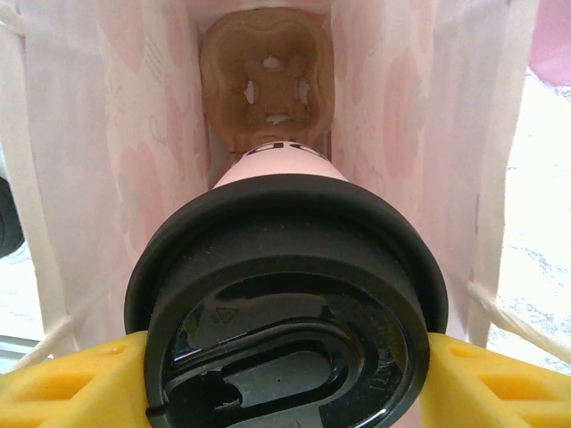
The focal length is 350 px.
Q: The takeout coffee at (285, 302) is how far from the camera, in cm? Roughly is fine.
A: 8 cm.
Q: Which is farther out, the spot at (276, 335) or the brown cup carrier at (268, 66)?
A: The brown cup carrier at (268, 66).
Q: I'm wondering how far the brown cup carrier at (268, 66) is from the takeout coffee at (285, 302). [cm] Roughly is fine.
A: 28 cm.
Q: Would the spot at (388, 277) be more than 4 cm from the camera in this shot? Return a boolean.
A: True
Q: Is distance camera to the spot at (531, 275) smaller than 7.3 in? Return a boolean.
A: False
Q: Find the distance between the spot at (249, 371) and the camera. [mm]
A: 82 mm.
